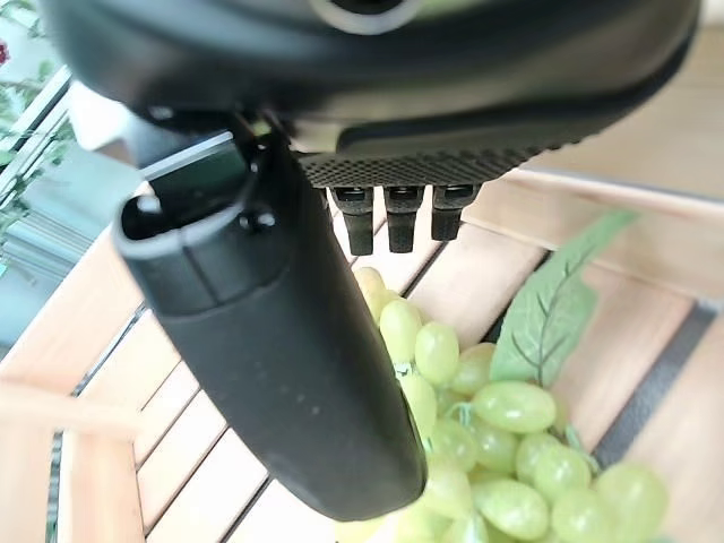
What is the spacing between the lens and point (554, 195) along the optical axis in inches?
6.48

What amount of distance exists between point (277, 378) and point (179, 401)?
0.28 metres

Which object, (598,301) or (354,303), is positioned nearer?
(354,303)

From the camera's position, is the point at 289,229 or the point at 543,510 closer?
the point at 289,229

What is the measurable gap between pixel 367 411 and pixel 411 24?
6.8 centimetres

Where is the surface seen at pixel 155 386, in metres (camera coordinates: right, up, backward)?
(-0.184, -0.093, -0.303)

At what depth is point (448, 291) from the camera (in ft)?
0.70

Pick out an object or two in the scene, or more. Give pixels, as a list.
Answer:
- green leaf (553,311)
- grapes (481,424)

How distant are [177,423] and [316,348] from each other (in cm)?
27.9

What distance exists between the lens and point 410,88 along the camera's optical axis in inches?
1.88

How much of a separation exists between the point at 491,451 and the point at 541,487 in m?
0.02

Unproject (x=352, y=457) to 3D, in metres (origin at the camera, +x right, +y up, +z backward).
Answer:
(-0.002, -0.040, -0.078)

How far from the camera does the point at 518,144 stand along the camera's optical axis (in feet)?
0.20

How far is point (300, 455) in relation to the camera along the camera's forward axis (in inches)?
2.90

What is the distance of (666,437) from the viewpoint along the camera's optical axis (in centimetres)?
14.1

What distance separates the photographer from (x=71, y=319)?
26.4 cm

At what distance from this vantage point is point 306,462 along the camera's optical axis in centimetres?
7.5

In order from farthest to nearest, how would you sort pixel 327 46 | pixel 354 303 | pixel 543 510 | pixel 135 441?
pixel 135 441, pixel 543 510, pixel 354 303, pixel 327 46
